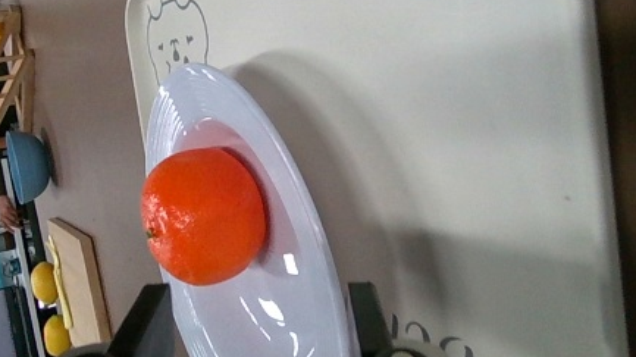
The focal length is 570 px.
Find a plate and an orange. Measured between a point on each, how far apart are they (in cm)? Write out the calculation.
Plate: pixel (268, 334), depth ≈ 34.6 cm
Orange: pixel (201, 200), depth ≈ 29.1 cm
Offset across the image ≈ 9.7 cm
Depth offset = 34.6 − 29.1 = 5.5 cm
Total distance = √(offset across the image² + depth offset²) = √(9.7² + 5.5²) = 11.2 cm
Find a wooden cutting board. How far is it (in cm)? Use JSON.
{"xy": [75, 246], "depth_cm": 83.3}
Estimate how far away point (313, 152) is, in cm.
27.4
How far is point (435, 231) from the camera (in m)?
0.214
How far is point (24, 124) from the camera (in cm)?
108.5
